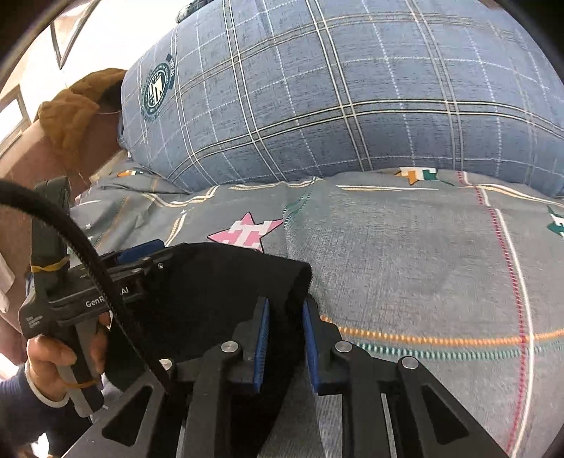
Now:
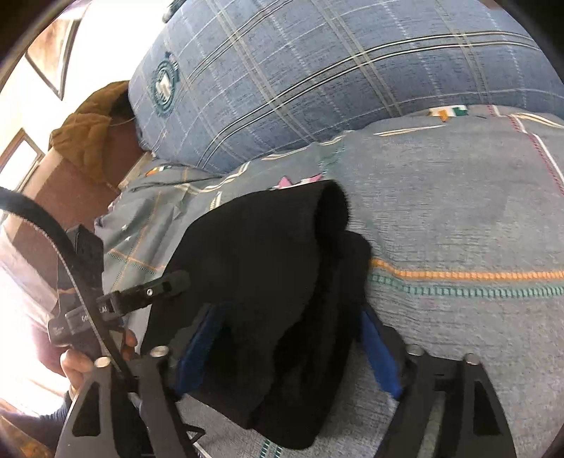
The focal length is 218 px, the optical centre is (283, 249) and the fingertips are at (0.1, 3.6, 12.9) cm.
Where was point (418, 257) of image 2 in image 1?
[356, 317]
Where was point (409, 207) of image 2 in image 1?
[357, 270]
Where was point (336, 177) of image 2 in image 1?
[297, 228]
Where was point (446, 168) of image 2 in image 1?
[400, 236]
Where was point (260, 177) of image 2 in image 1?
[225, 206]
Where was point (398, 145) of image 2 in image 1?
[360, 206]
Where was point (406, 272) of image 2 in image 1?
[343, 328]
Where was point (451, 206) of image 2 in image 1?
[396, 274]
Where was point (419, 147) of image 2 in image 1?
[380, 212]
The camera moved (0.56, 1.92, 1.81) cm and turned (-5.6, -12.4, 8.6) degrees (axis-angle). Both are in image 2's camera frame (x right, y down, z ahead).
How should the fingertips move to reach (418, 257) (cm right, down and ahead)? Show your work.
Same point in image 1: (356, 317)
Lens distortion: too large to triangulate
Estimated depth: about 11.3 cm
Right of the camera: about 8.1 cm
Down from the camera: about 0.5 cm
From the fingertips = (right, down, depth) - fingertips = (8.1, 0.5, 11.3) - (0.1, 3.6, 12.9) = (8.0, -3.1, -1.6) cm
Between the fingers? no
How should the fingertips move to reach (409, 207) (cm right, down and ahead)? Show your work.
Same point in image 1: (357, 270)
Lens distortion: too large to triangulate
Estimated depth: about 13.5 cm
Right of the camera: about 9.0 cm
Down from the camera: about -3.0 cm
From the fingertips = (right, down, depth) - fingertips = (9.0, -3.0, 13.5) - (0.1, 3.6, 12.9) = (8.9, -6.6, 0.6) cm
Between the fingers? no
